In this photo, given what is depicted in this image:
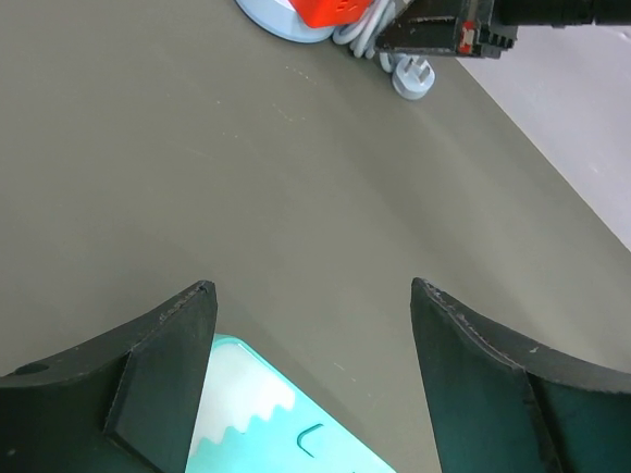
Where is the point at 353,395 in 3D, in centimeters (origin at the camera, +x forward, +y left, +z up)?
(26.1, -2.3, -9.7)

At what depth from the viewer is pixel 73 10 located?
0.268 meters

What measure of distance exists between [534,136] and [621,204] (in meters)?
0.131

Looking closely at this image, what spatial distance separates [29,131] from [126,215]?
6.9cm

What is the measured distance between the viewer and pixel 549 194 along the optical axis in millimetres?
456

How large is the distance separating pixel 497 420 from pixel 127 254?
0.668ft

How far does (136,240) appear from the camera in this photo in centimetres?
23.4

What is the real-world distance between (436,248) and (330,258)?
102 millimetres

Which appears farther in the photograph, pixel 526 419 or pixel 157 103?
pixel 157 103

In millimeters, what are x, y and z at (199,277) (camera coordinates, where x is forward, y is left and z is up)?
(243, 66, -24)

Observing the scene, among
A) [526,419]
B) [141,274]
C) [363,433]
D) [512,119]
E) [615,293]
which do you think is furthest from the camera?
[512,119]

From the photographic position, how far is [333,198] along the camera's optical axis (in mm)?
312

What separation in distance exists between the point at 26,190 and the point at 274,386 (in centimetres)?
16.2

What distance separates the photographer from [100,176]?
0.778 ft

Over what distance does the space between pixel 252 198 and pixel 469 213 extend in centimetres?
20.4

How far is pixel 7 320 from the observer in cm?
19.2

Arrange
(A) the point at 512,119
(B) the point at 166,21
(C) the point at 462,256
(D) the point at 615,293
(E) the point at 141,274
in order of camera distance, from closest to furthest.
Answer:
1. (E) the point at 141,274
2. (B) the point at 166,21
3. (C) the point at 462,256
4. (D) the point at 615,293
5. (A) the point at 512,119

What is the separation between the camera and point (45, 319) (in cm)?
19.9

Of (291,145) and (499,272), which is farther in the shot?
(499,272)

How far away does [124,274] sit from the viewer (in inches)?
8.82

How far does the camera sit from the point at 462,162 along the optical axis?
40.3 cm

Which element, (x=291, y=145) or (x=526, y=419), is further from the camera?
(x=291, y=145)

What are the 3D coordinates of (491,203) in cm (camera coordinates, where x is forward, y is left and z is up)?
(40.0, -16.5, 3.1)
